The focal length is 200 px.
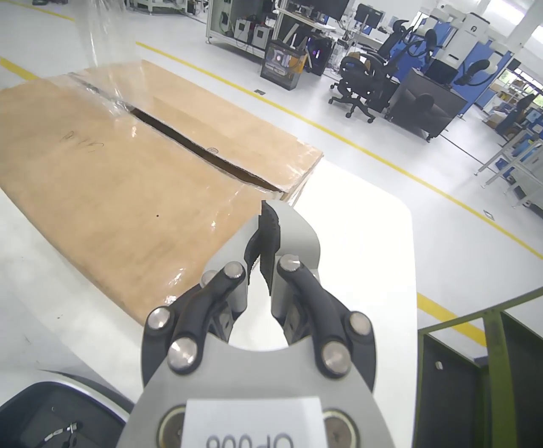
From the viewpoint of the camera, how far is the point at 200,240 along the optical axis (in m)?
0.130

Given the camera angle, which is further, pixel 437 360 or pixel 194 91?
pixel 437 360

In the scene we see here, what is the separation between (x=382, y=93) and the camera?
2.840 meters

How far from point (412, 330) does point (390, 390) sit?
10.8 centimetres

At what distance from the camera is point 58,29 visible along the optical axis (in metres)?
2.216

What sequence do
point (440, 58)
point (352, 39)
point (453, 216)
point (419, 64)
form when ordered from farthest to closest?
point (352, 39)
point (419, 64)
point (440, 58)
point (453, 216)

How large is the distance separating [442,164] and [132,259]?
349.4cm

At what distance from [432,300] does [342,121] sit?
2142mm

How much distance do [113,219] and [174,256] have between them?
4.4 cm

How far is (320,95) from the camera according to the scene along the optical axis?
2.822m

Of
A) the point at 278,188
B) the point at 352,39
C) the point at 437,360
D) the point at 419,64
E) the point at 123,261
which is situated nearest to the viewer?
the point at 123,261

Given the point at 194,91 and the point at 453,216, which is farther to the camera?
the point at 453,216

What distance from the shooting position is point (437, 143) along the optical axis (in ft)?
9.627

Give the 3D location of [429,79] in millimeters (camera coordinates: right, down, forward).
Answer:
(2292, -1900, 2481)

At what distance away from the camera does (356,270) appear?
0.361m

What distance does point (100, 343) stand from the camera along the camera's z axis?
21.7cm

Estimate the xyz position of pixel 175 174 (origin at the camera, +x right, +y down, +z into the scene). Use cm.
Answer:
(-6.4, -3.5, 15.3)

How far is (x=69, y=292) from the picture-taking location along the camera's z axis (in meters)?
0.239

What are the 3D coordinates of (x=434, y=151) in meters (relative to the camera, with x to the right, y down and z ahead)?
(2.464, -0.983, 2.687)

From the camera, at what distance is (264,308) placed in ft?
0.940

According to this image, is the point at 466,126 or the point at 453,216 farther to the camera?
the point at 466,126

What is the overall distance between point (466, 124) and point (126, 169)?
6.913m

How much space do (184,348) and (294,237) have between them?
0.197 feet
